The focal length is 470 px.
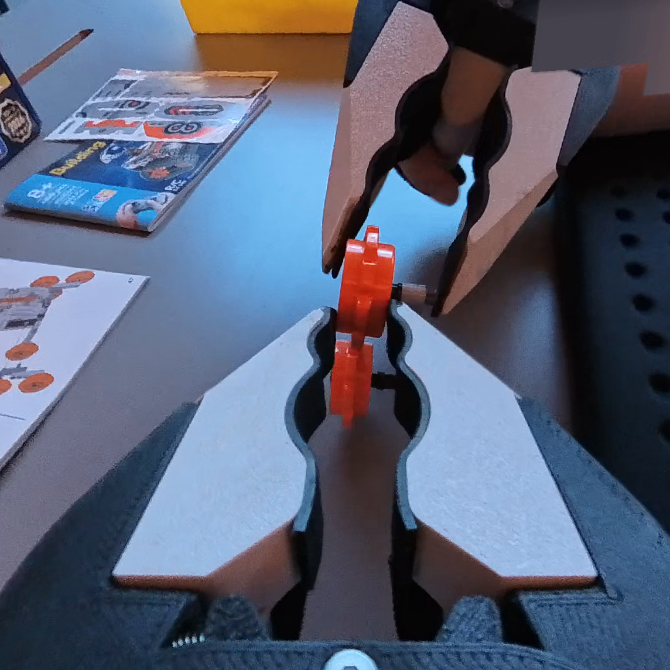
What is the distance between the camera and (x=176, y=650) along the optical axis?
53 millimetres

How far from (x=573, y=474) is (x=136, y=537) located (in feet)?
0.23

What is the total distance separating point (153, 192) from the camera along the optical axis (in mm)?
341

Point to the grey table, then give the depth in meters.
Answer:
(241, 263), 0.287 meters

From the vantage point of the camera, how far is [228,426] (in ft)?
0.29

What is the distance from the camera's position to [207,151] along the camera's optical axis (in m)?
0.37

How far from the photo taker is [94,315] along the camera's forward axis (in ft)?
0.89

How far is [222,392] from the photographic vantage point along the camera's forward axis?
99mm

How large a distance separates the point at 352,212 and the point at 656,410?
13.4cm

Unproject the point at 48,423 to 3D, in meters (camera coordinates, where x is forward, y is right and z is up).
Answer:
(0.230, -0.134, -0.043)

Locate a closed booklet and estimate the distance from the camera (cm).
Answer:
[131, 166], 37.0 cm

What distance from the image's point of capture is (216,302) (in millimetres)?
268

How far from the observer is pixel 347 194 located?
15.4 cm

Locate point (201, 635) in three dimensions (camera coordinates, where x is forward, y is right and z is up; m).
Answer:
(0.063, -0.018, -0.040)

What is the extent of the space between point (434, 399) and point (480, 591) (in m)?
0.04
